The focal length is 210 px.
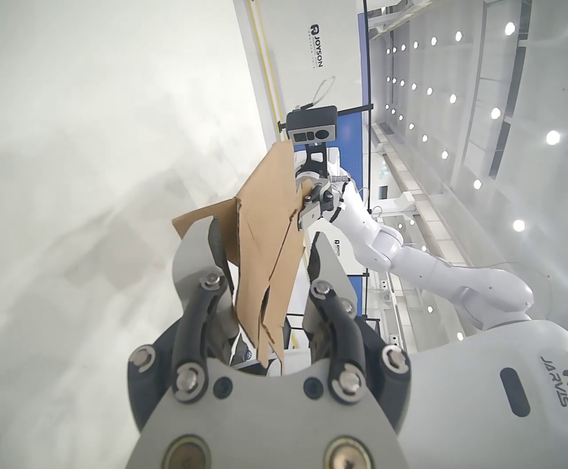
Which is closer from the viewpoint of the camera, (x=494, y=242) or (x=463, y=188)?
(x=494, y=242)

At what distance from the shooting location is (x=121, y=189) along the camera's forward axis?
0.194m

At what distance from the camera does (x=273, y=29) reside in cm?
222.5

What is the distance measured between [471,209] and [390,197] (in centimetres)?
195.6

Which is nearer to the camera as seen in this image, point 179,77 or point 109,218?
point 109,218

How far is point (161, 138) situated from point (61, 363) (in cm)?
23.2

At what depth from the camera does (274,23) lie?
218.9cm

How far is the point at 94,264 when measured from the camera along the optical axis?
167 mm

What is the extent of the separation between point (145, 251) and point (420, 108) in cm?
758.0

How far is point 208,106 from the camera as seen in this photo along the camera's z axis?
336mm

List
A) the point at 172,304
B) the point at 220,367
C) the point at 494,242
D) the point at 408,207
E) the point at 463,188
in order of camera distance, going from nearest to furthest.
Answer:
the point at 220,367
the point at 172,304
the point at 494,242
the point at 463,188
the point at 408,207

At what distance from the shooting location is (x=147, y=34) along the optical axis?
22.0 centimetres

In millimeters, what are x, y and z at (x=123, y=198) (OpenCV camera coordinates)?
(-139, -38, 195)

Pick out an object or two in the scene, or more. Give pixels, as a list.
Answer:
- carton (266, 230)

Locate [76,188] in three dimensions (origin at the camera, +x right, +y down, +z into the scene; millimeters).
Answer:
(-151, -39, 156)

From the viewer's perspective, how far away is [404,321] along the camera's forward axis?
4982 millimetres

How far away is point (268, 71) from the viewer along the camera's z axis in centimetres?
247.8

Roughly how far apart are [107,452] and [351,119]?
10.097ft
